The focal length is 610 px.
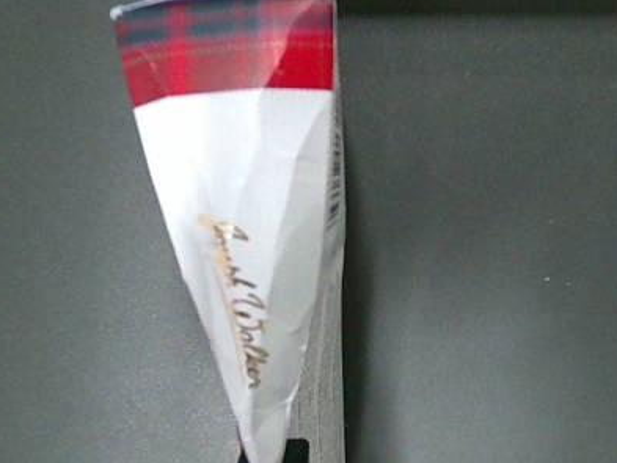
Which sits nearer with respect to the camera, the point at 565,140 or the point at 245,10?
the point at 245,10

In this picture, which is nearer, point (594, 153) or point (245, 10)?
point (245, 10)

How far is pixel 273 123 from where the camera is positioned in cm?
11.7

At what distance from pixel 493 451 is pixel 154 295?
13.8 cm

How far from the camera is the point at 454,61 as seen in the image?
8.25 inches

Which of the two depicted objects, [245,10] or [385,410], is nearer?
[245,10]

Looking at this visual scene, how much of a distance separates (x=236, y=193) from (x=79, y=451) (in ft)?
0.530

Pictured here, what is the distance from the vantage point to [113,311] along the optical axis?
22.3cm

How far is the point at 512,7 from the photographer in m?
0.207

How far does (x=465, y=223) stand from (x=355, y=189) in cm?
4.1

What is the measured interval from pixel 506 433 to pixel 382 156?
0.368ft

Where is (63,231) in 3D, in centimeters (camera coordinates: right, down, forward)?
(-8.8, 0.0, 22.1)

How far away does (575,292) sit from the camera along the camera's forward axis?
0.215 m

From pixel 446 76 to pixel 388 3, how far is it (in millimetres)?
31

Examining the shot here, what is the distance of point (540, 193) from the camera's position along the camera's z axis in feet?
0.696

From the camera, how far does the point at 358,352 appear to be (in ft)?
0.720

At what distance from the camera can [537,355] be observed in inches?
8.57

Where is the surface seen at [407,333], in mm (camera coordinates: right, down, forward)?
(36, 37, 219)

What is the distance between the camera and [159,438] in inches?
8.93

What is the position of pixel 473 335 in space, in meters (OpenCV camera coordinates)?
(0.060, 0.038, 0.218)

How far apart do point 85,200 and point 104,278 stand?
0.029m
